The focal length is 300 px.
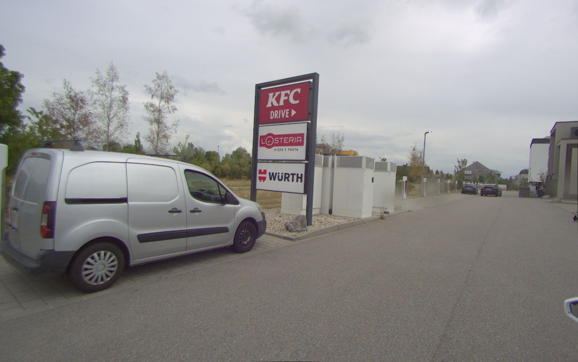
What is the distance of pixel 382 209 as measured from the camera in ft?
41.7

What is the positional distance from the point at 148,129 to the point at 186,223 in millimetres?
22791

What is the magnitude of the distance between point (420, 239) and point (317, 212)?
4.40 metres

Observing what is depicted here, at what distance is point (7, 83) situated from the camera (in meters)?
9.46

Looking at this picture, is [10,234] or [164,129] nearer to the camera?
[10,234]

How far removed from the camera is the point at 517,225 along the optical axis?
1004cm

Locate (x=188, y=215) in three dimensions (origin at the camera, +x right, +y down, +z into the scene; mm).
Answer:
(-1700, 508, 4910)

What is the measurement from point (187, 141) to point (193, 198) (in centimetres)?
3549

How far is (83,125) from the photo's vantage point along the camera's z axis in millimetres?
19398

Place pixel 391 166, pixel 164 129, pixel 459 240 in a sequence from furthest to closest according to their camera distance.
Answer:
1. pixel 164 129
2. pixel 391 166
3. pixel 459 240

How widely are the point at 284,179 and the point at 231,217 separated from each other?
3666mm

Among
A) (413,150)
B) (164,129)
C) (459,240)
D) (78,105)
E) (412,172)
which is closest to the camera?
(459,240)

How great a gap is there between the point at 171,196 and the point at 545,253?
726 centimetres

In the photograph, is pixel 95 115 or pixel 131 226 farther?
pixel 95 115

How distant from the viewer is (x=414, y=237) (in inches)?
297

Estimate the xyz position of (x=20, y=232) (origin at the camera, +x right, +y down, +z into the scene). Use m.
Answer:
(-3.10, 0.54, 3.40)

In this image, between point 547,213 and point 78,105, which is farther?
point 78,105

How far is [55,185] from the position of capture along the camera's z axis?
11.4 feet

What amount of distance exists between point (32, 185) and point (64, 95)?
20239mm

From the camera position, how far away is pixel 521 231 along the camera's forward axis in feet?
28.6

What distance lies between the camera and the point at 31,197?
338 centimetres

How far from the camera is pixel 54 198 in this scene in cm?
346

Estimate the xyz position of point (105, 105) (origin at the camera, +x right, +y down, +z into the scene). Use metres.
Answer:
(-15.44, -6.18, 24.66)
